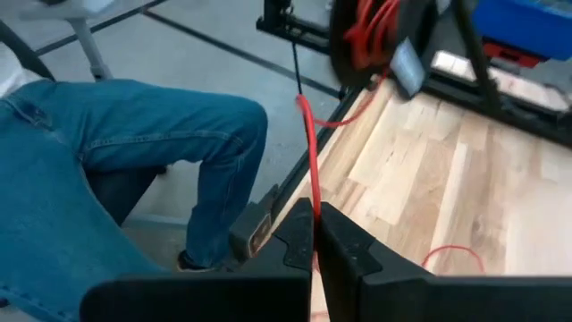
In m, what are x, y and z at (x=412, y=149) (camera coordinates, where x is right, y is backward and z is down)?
(0.199, -0.459, -0.020)

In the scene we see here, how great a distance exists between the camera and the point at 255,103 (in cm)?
66.1

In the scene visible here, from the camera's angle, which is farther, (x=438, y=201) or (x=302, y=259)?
(x=438, y=201)

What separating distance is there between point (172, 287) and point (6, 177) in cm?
65.4

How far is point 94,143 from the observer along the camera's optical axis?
61.1cm

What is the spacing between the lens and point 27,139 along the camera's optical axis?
21.38 inches

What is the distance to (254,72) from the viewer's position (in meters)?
1.78

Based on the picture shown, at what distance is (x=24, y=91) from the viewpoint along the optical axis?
1.945 feet

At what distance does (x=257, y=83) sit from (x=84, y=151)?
4.013 ft

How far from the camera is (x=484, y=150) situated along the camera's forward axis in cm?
47.2

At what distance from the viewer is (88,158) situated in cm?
61.8

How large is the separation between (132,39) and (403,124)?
6.533 ft

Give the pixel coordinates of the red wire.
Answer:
(311, 153)

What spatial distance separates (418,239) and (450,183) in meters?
0.12

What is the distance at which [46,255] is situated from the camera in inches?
17.38

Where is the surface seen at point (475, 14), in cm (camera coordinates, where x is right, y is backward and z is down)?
(104.1, -158.0, -81.4)

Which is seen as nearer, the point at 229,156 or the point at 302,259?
the point at 302,259
